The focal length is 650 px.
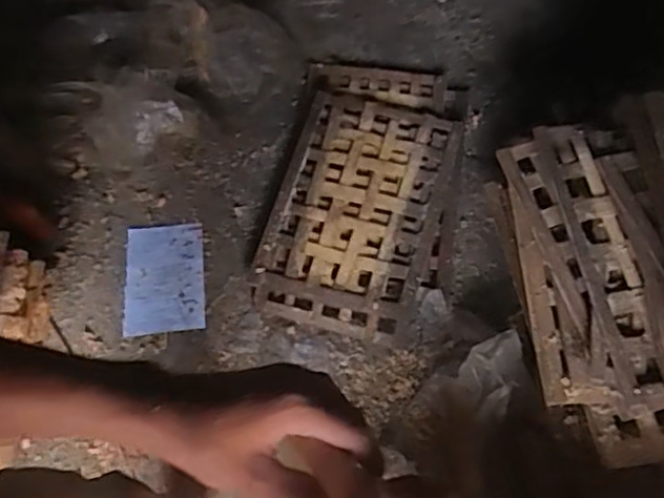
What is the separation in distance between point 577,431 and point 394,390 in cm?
35.7

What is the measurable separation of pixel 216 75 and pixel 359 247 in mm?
633

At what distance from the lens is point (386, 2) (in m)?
1.811

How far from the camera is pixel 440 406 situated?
1.287m

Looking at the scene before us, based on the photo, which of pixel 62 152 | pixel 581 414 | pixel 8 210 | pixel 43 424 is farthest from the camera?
pixel 62 152

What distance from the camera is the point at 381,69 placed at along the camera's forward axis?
1.676 metres

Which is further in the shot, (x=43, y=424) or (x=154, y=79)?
(x=154, y=79)

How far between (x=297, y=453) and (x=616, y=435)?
88.8cm

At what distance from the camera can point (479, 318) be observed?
141.1 cm

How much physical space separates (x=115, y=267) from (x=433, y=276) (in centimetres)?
70.9

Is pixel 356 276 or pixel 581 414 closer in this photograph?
pixel 581 414

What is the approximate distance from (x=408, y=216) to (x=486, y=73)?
0.526 m

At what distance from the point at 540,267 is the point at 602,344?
191 mm

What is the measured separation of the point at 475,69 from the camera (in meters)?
1.714

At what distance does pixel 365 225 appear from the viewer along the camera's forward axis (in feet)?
4.735

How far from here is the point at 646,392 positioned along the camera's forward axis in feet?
3.419

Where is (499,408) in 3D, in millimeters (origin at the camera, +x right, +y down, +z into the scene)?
(321, 305, 1242)

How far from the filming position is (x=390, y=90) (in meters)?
1.618

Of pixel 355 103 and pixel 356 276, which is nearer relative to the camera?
pixel 356 276

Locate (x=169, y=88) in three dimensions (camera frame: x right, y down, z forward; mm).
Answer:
(-397, -392, 1588)

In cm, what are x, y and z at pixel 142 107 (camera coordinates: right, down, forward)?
(-43.7, -32.5, 149.3)

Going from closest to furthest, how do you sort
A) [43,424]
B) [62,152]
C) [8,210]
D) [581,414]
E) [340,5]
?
[43,424] < [581,414] < [8,210] < [62,152] < [340,5]

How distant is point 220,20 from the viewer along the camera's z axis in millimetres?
1687
